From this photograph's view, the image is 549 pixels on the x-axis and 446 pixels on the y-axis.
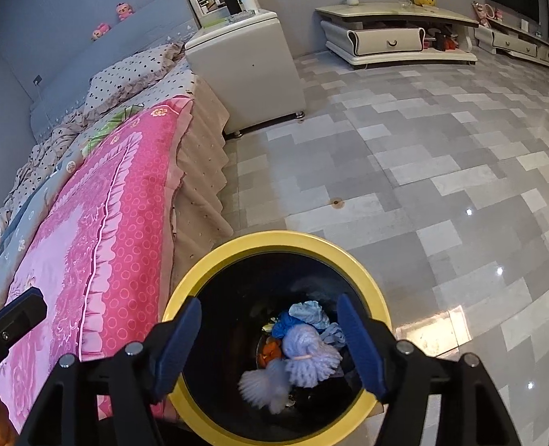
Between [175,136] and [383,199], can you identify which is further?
[383,199]

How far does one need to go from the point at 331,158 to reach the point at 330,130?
212 mm

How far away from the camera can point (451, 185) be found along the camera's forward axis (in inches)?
30.64

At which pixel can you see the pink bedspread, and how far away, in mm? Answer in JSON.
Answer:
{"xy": [107, 219], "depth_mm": 380}

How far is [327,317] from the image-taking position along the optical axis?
435 millimetres

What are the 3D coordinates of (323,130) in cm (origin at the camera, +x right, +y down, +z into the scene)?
(24.2, -45.5, 114.8)

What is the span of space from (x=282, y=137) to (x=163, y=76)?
828mm

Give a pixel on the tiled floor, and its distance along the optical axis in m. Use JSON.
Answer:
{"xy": [450, 155], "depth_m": 0.856}

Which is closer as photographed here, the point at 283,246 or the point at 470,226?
the point at 283,246

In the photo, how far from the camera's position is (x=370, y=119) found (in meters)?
1.11

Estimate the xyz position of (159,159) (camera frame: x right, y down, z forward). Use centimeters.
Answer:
(-24.3, -13.9, 47.7)

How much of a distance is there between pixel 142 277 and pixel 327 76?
1.74 metres

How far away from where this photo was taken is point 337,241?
79.7cm

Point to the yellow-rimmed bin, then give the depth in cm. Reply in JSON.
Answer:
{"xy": [366, 284], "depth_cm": 24.5}

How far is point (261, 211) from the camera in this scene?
37.74 inches

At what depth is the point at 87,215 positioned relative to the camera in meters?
0.42

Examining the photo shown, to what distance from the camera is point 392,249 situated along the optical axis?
720mm

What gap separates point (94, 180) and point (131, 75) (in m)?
1.18

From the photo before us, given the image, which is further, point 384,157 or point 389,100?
point 389,100

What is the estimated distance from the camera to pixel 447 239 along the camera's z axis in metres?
0.68
